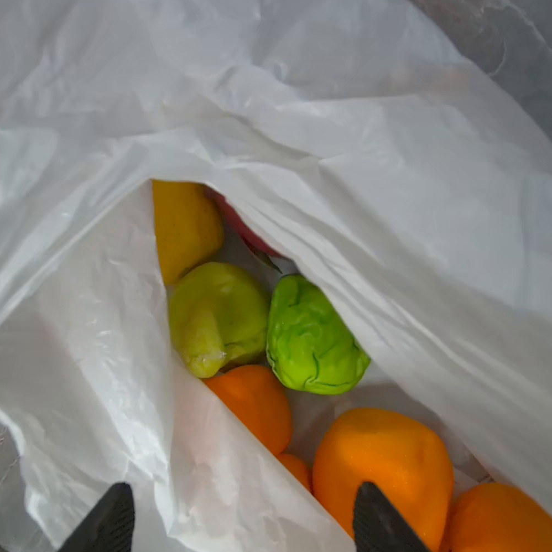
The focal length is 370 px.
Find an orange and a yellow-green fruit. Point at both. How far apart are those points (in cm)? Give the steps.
Orange: pixel (379, 447), depth: about 19.5 cm
Yellow-green fruit: pixel (220, 302), depth: about 22.3 cm
Offset in the image plane: about 11.0 cm
Depth offset = 22.3 - 19.5 = 2.8 cm
Straight-line distance = sqrt(offset in the image plane^2 + depth offset^2) = sqrt(11.0^2 + 2.8^2) = 11.4 cm
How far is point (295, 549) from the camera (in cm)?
15.8
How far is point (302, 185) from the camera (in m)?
0.09
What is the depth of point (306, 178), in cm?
9.3
